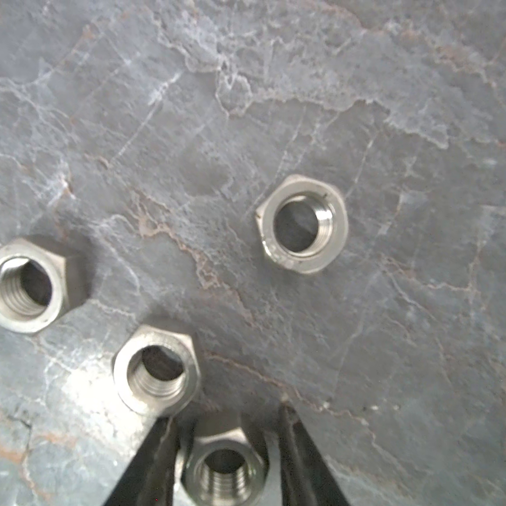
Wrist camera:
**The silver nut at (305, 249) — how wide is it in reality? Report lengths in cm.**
around 2.5 cm

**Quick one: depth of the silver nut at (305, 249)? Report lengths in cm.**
around 8.8 cm

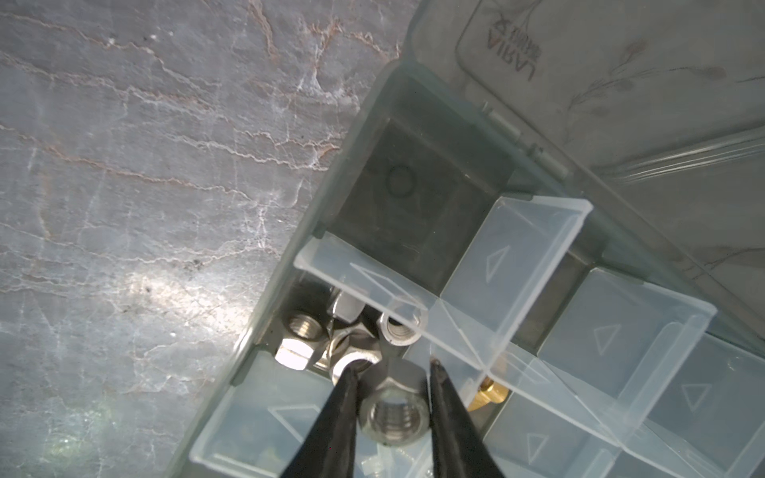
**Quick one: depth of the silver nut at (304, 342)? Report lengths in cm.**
around 11.5 cm

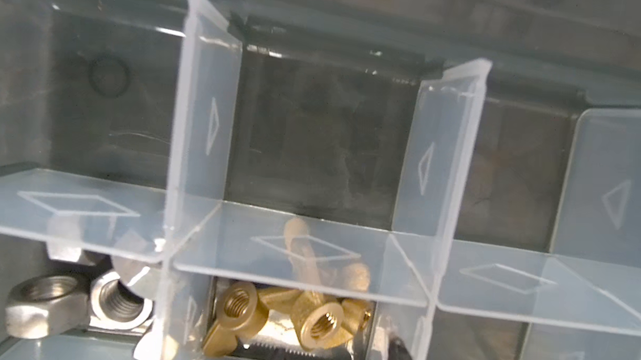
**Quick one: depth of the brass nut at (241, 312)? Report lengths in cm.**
around 14.4 cm

